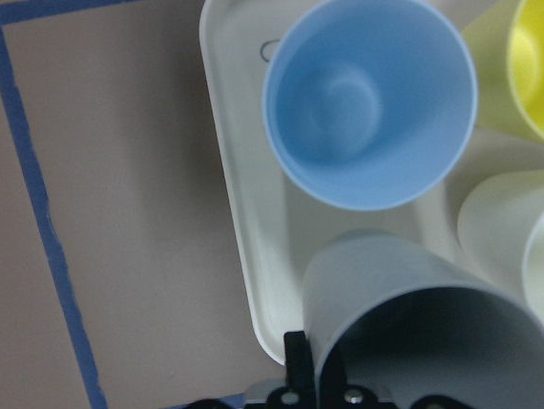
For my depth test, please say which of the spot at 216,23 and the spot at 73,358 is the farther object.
The spot at 73,358.
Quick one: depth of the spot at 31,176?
~23.5 centimetres.
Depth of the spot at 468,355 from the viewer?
~17.0 centimetres.
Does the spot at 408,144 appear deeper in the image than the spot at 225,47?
Nope.
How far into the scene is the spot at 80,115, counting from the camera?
~23.0 centimetres.
